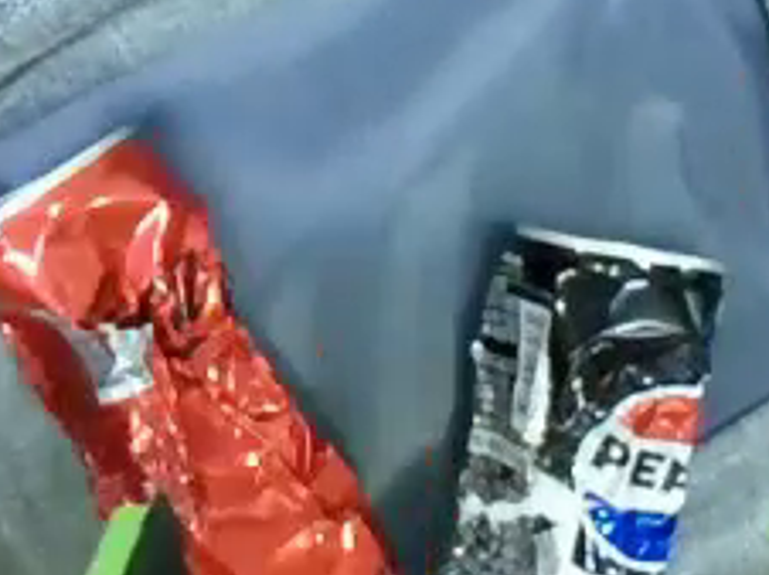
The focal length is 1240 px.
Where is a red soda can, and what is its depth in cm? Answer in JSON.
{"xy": [171, 416], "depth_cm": 25.3}
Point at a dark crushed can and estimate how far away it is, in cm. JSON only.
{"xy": [580, 464], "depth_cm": 27.1}
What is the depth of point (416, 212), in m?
0.30
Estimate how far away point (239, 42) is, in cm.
28.1
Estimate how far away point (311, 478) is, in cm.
26.1
